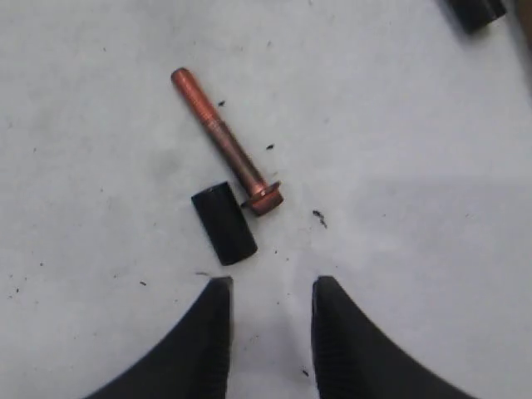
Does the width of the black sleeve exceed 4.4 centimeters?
No

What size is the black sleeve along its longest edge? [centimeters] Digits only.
3.5

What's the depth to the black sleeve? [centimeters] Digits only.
17.8

